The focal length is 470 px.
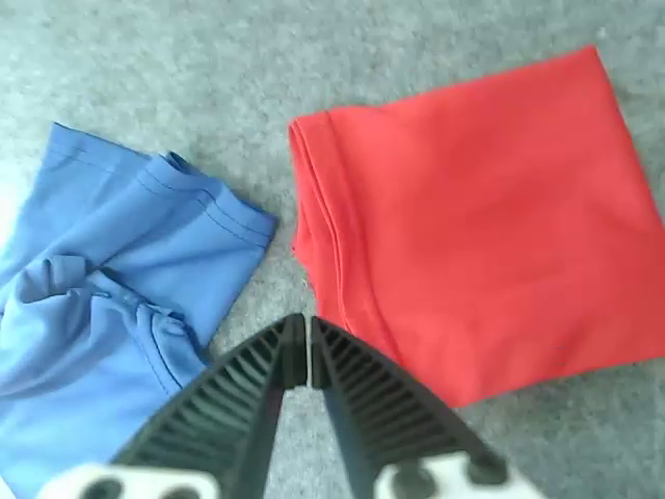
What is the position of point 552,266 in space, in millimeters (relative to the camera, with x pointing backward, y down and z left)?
(-218, 8, -103)

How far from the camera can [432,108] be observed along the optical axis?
23.9 centimetres

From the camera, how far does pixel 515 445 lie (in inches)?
9.24

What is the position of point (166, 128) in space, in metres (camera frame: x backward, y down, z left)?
(-0.297, -0.077, 0.103)

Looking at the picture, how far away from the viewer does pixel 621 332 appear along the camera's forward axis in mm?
206

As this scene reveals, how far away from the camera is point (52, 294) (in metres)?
0.264

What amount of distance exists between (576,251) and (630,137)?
0.208ft

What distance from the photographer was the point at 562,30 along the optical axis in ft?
0.853

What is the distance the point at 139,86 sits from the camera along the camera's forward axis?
1.000 feet

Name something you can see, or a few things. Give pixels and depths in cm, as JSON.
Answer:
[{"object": "red shirt", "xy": [468, 218], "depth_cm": 23.0}, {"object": "blue shirt", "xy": [115, 269], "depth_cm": 27.7}]

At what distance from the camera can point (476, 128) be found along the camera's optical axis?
235mm

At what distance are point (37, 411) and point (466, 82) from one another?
29.2 cm

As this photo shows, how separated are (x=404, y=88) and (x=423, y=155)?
0.193 feet

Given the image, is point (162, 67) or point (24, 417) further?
point (162, 67)

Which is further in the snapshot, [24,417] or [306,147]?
[24,417]

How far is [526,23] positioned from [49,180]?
0.302 m

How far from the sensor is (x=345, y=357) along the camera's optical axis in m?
0.112

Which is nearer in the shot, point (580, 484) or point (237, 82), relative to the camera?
point (580, 484)
